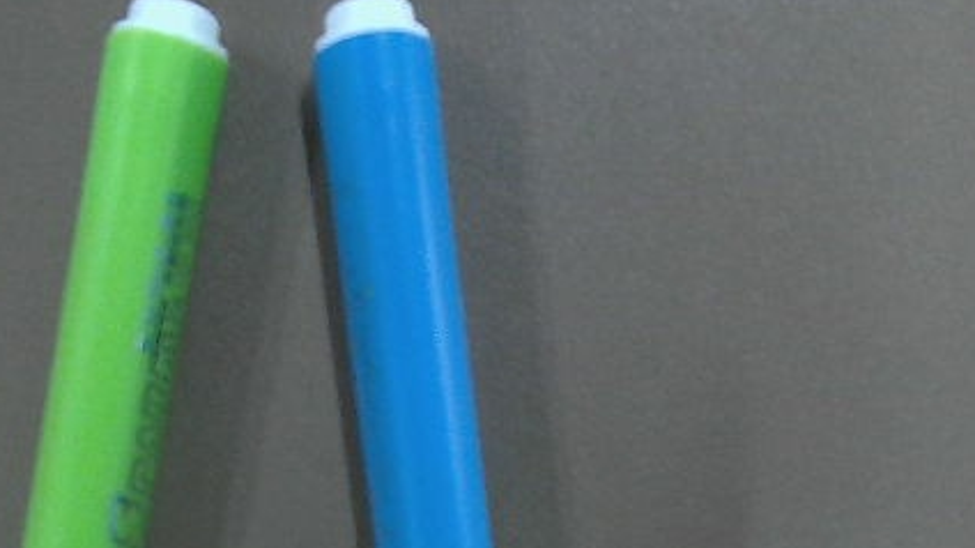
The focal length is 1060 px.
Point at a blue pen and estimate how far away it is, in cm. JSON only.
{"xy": [373, 63], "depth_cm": 13.2}
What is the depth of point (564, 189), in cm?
14.7
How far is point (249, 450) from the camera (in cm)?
14.9
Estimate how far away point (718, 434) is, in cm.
14.9
